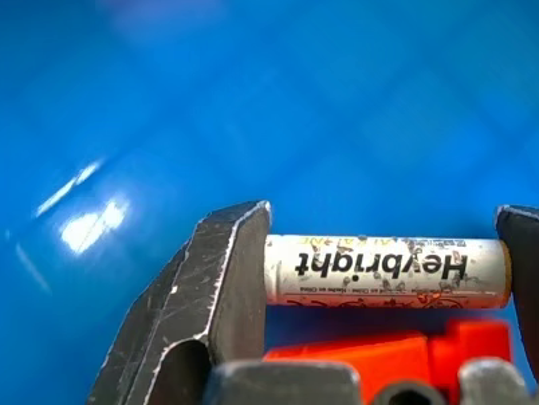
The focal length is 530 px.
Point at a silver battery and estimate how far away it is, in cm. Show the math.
Location: (386, 274)
Opposite edges: (386, 306), (387, 237)
Size in pixels = √((387 - 386)² + (306 - 237)²) = 69 px
Real size ≈ 1.3 cm
Depth = focal length × real size / size in pixels = 530 × 1.3 / 69 = 10.0 cm
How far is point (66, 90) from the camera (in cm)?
11.2
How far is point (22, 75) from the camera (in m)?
0.112
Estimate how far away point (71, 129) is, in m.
0.111
